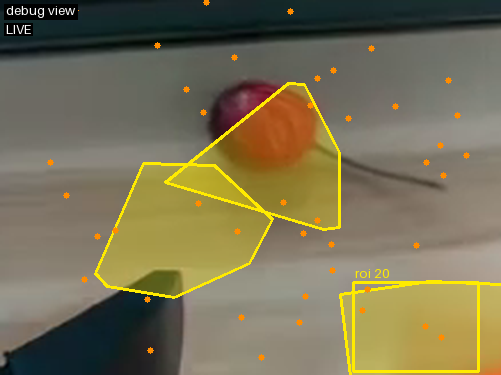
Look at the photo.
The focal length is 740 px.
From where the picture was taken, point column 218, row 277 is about 7 in away.
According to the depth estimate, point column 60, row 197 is 7 in from the camera.
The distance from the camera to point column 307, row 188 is 7 in.
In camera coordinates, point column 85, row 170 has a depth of 7 in.
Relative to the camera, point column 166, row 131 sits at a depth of 7 in.
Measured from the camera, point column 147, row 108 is 7 in away.
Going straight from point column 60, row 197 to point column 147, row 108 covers 1 in.
